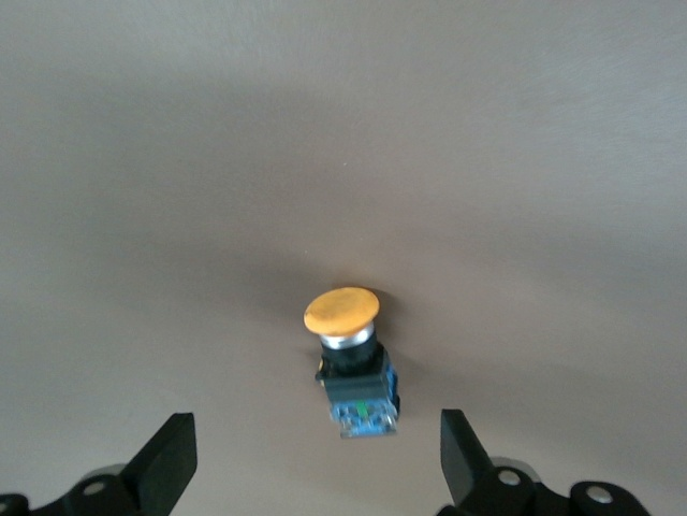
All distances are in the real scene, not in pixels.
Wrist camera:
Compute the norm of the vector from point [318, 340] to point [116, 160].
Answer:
0.147 metres
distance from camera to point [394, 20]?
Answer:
0.178 metres
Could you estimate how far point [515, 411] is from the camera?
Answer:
0.240 metres
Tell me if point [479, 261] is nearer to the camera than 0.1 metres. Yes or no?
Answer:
No
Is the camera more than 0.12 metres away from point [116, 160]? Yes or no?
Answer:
Yes
